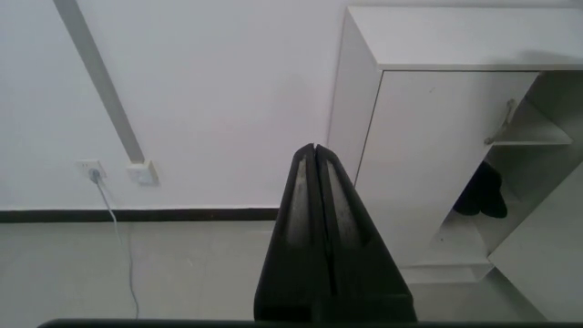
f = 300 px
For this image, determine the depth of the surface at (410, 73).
400 mm

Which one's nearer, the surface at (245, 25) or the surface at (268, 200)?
the surface at (245, 25)

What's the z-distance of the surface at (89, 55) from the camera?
632 mm

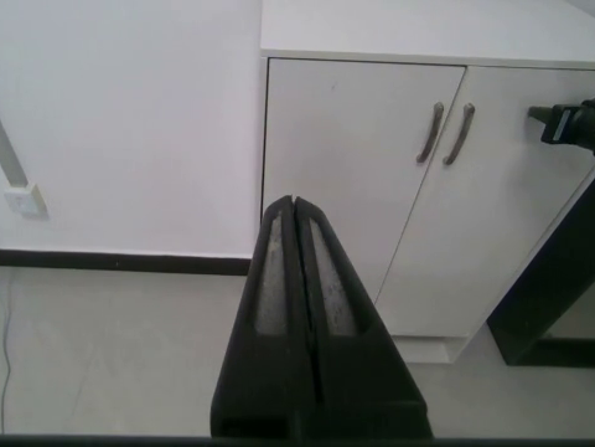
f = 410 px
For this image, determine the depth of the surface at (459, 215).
665 mm

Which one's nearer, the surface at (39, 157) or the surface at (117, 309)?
the surface at (39, 157)

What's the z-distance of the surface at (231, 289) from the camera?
1107 mm

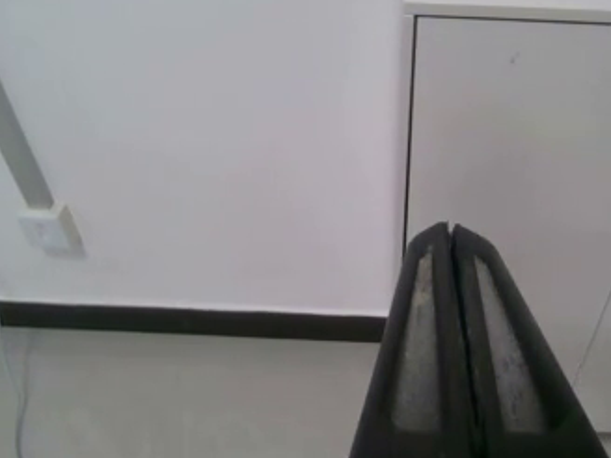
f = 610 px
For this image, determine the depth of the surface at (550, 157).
529 mm

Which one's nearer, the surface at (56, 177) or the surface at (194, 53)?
the surface at (194, 53)

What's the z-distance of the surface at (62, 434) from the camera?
1055 mm

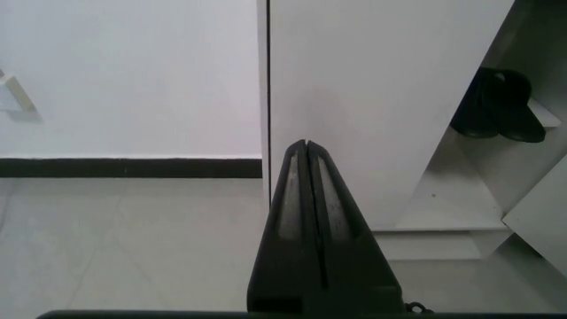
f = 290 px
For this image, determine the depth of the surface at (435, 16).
272 mm

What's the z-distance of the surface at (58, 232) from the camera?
672 mm

